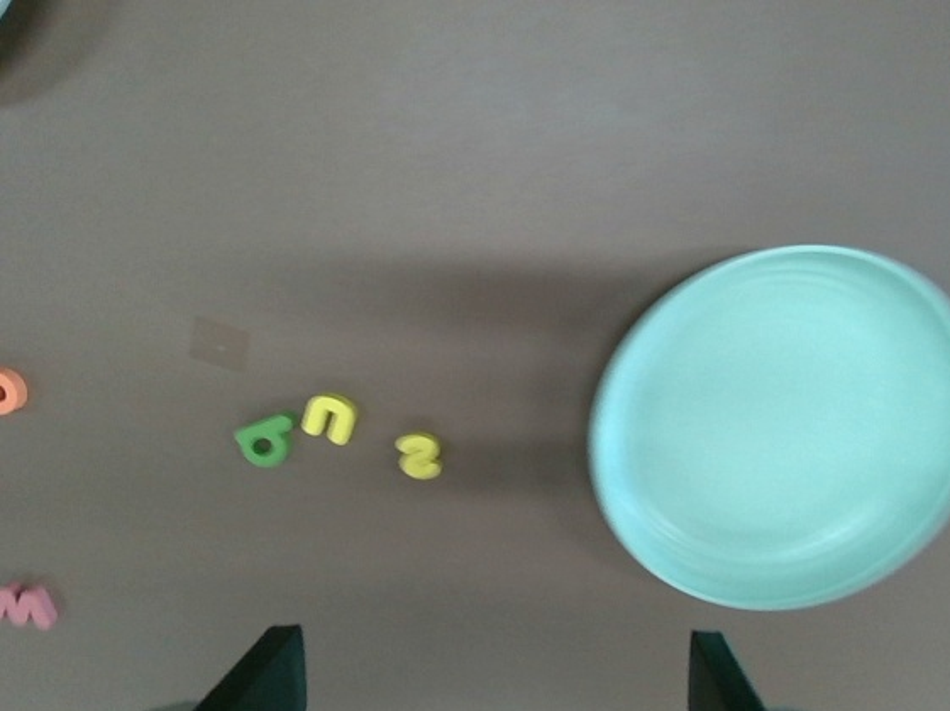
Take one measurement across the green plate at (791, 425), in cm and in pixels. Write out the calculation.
Physical size ≈ 19.7 cm
Opposite edges: (789, 246), (789, 610)
Size in the image = 610 − 246 = 364 px
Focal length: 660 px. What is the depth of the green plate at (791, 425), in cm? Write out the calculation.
Depth = focal length × physical size ÷ size in the image = 660 × 19.7 ÷ 364 = 35.7 cm
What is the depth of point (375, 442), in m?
0.359
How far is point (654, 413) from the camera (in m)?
0.347
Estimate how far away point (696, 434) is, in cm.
35.3
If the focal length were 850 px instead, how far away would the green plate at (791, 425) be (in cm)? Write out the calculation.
Depth = focal length × physical size ÷ size in the image = 850 × 19.7 ÷ 364 = 46.0 cm
